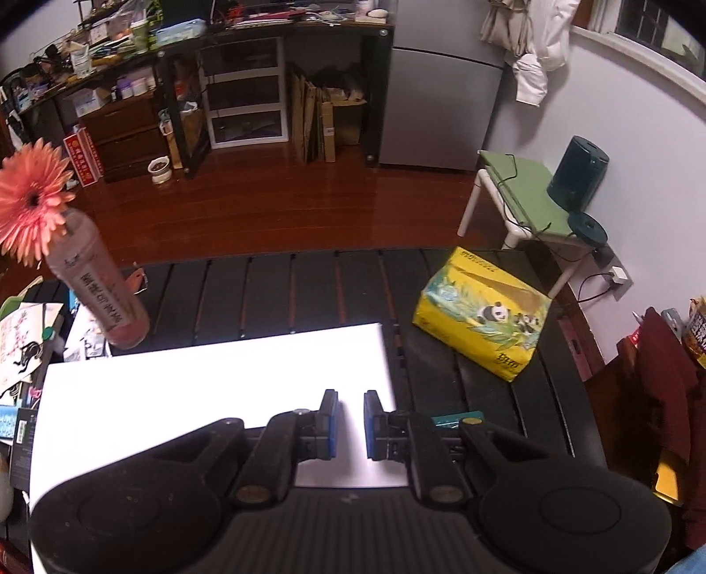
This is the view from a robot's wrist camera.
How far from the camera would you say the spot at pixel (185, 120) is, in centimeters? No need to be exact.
120 cm

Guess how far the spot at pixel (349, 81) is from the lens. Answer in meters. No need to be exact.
1.35 m

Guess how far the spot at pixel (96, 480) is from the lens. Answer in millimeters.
47 mm

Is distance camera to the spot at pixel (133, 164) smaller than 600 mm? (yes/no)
no

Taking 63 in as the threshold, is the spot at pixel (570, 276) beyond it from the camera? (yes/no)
no

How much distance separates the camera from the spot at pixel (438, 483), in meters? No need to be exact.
0.06 m

